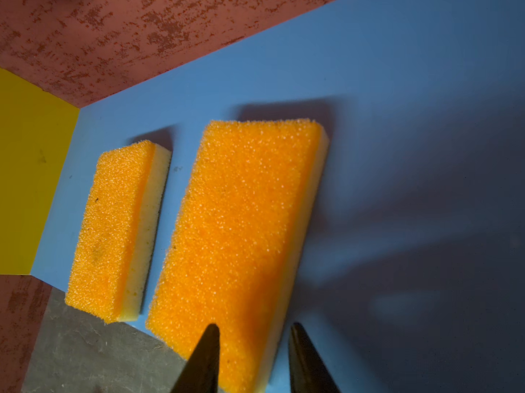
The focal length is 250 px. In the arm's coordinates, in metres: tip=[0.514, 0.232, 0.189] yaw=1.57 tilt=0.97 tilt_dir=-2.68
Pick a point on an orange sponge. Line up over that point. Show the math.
Orange sponge: pixel (233, 254)
Going straight down, the gripper lands at: (255, 337)
Error right in the image ~ -0.010 m
Error up in the image ~ 0.032 m
Image right, in the arm's axes = (cos(yaw), sin(yaw)) = (cos(1.57), sin(1.57)) = (0.001, 1.000)
Image up, in the arm's axes = (-sin(yaw), cos(yaw)) = (-1.000, 0.001)
Move = error right * image right + error up * image up = -0.010 * (0.001, 1.000) + 0.032 * (-1.000, 0.001) = (-0.032, -0.010) m
Target = tip + move = (0.514, 0.232) + (-0.032, -0.010) = (0.482, 0.222) m
Length of the move = sqrt((-0.032)**2 + (-0.010)**2) = 0.034 m
Lined up already (within 0.02 m)? 0.034 >= 0.02, so no
